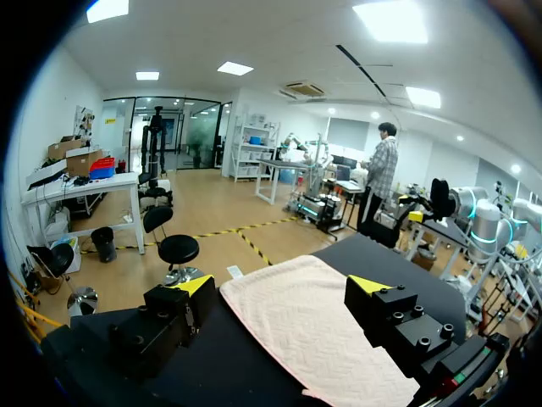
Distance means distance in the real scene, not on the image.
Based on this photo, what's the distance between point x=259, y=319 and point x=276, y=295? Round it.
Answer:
~9 cm
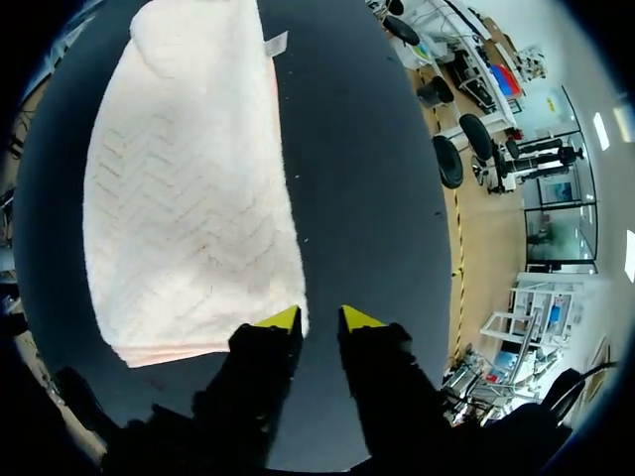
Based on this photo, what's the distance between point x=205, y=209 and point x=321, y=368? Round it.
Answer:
~19 cm
